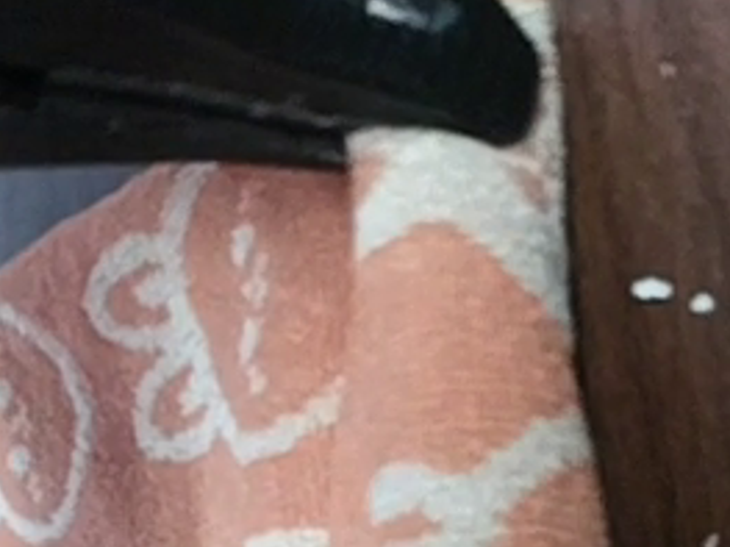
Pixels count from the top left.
Query: please estimate depth for point (x=439, y=209)
(in cm) Digits only.
Result: 9.8
Query: So is point (x=115, y=373) further from the camera than 10 centimetres, would you say?
Result: yes
Query: Hey, which is nearer the camera, point (x=290, y=376) or point (x=426, y=226)?
Result: point (x=426, y=226)
Query: Camera-to-point (x=414, y=423) range? (in cm) Digits only.
Result: 8.9
Query: What depth would a depth sensor at the camera report for point (x=426, y=73)? (in cm) Digits only.
Result: 9.9
Query: Point (x=625, y=292) is how far from the camera? (in cm) Digits only.
Result: 11.4
